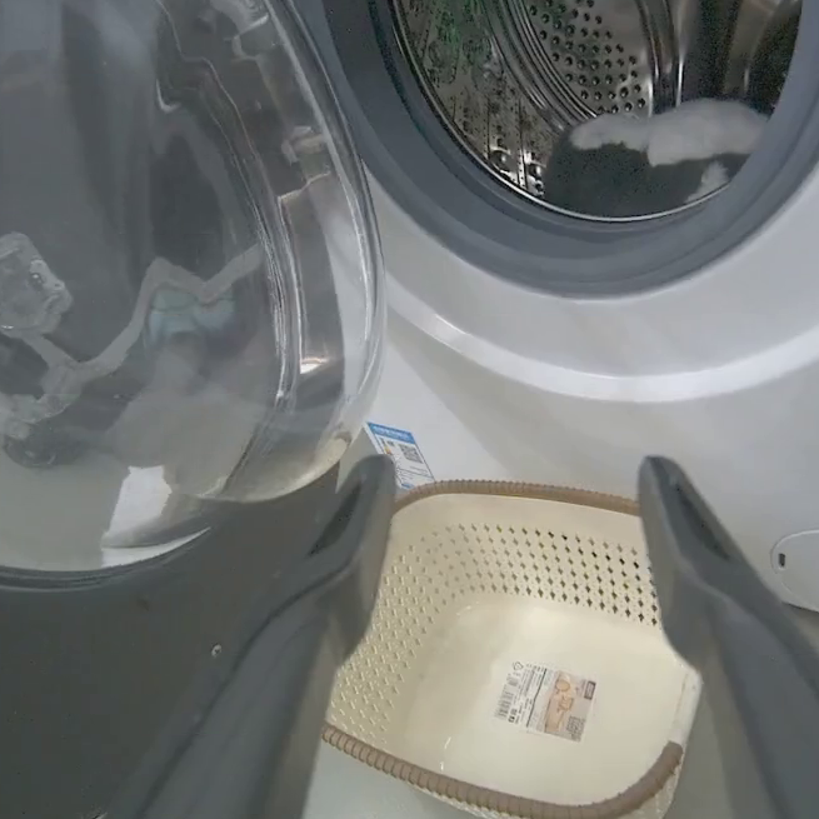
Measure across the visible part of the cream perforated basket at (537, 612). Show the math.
Actual size ≈ 24.9 cm
Edge pixels: (483, 816), (570, 490)
Size in pixels = √((570 - 483)² + (816 - 490)²) = 337 px
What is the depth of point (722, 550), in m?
0.092
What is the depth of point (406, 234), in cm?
47.9
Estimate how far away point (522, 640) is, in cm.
58.7
